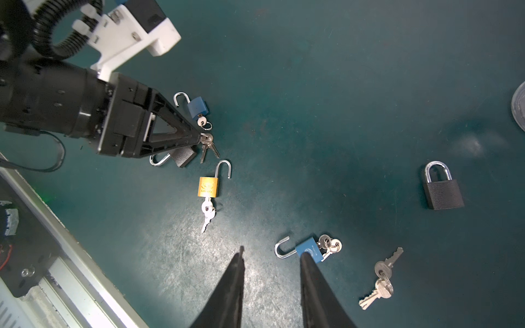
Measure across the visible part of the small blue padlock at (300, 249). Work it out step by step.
Real size ≈ 7.8 cm
Edges: (274, 251), (341, 247)
Apparent size = √((341 − 274)² + (251 − 247)²) = 67 px
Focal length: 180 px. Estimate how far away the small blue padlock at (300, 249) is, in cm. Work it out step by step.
Distance = focal length × real size / apparent size = 180 × 7.8 / 67 = 21.0 cm
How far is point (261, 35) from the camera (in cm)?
29.2
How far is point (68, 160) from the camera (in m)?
0.29
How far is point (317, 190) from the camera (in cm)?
23.2
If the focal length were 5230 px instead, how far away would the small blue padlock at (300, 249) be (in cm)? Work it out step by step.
Distance = focal length × real size / apparent size = 5230 × 7.8 / 67 = 608.9 cm
